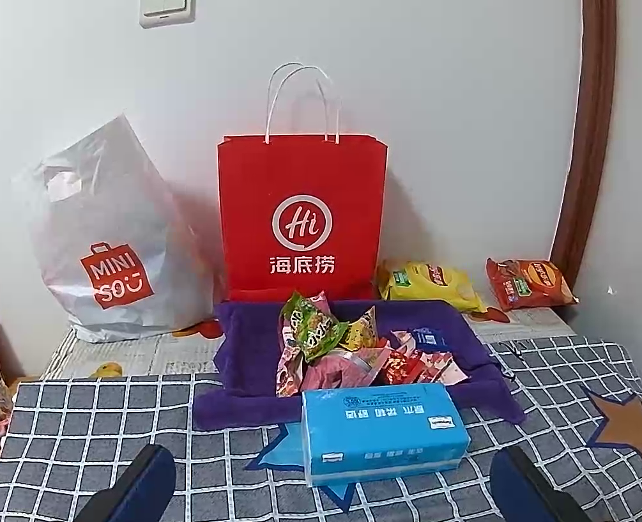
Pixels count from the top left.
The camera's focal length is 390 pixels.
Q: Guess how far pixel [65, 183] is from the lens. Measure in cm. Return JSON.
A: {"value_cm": 40.4}
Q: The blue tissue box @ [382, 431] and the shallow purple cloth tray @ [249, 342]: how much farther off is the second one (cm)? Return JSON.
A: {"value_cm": 18.2}
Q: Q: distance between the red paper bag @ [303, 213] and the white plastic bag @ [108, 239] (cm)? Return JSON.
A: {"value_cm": 26.9}
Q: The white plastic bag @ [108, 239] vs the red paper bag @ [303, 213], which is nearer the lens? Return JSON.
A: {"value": "white plastic bag"}
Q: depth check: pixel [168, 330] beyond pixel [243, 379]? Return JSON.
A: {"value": true}
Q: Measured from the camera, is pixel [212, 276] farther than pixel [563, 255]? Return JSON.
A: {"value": false}
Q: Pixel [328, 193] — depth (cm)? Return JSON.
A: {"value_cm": 54.4}
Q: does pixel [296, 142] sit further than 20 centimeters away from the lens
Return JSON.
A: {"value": true}
